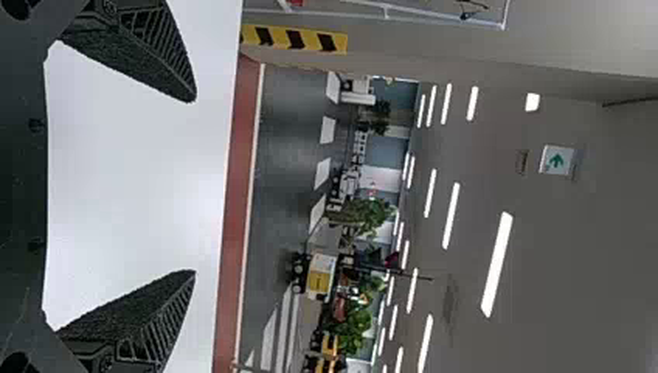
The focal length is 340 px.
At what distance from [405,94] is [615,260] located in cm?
1141.3

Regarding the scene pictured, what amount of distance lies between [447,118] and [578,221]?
562.8 centimetres

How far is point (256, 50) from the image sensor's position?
2.211m

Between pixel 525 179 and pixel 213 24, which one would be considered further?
pixel 525 179

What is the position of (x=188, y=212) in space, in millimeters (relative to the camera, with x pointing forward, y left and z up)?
(455, 191, -37)

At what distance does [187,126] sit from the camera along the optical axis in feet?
1.386

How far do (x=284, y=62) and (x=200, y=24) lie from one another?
2256 mm

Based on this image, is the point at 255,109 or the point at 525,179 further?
the point at 525,179

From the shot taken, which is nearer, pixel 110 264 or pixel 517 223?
pixel 110 264

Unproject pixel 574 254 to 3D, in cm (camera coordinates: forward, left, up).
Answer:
(259.7, -191.8, -53.8)

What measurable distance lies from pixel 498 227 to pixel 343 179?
5.796m

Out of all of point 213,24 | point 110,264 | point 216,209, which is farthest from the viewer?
point 216,209

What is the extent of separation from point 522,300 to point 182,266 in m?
3.660

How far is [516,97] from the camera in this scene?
4.149 m

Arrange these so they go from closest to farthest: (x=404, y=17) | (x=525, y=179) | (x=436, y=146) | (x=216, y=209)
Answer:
(x=216, y=209) < (x=404, y=17) < (x=525, y=179) < (x=436, y=146)

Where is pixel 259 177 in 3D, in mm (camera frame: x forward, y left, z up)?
(3444, 708, 73)

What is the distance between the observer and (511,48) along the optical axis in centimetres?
179.3

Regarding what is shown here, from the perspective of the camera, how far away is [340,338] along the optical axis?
31.136ft

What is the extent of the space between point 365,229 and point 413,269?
1.742 meters

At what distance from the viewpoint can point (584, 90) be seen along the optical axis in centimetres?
216.1

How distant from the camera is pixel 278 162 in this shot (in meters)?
4.024

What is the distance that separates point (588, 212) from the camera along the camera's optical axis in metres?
2.504

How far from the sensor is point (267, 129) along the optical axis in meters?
3.466
